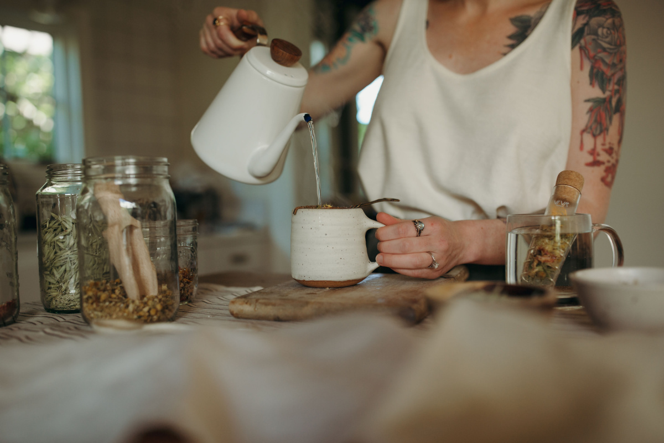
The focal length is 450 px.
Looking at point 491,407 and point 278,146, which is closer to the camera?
point 491,407

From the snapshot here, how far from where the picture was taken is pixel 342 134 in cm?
336

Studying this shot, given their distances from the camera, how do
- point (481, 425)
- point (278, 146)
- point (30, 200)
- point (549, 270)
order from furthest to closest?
point (30, 200) → point (278, 146) → point (549, 270) → point (481, 425)

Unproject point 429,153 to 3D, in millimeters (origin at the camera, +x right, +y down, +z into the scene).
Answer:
(228, -160, 1052)

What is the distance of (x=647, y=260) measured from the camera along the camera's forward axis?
5.59 feet

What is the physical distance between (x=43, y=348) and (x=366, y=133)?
2.98 feet

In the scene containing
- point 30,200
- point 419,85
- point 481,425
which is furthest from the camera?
point 30,200

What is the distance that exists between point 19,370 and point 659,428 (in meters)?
0.45

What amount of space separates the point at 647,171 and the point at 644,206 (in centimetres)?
13

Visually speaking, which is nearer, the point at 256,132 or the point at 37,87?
the point at 256,132

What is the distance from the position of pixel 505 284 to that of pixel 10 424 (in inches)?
17.4

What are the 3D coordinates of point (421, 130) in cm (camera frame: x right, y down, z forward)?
(21, -22, 107)

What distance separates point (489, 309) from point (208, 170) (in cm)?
324

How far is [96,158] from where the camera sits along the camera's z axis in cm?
53

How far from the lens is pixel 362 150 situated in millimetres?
1155

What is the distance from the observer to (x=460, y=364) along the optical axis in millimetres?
272

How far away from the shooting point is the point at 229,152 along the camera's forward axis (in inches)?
30.4

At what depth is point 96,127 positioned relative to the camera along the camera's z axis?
2.92 metres

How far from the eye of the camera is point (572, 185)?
62cm

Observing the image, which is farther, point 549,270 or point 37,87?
point 37,87

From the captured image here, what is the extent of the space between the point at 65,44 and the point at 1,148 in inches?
30.4

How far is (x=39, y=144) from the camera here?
2.79 metres

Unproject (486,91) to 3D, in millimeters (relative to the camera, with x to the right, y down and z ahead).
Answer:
(340, -286, 986)
